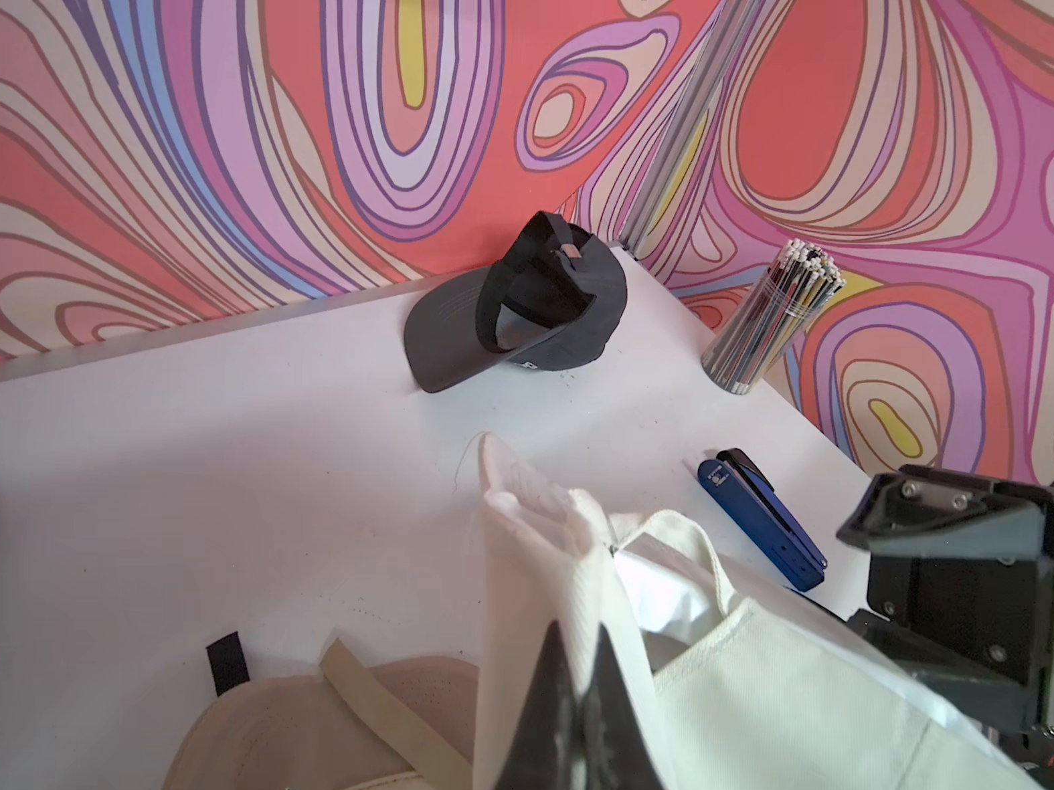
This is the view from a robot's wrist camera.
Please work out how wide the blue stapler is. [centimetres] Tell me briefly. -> In reality, the blue stapler is 5.1 centimeters wide.
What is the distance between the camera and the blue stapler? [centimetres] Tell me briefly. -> Looking through the camera, the blue stapler is about 47.4 centimeters away.
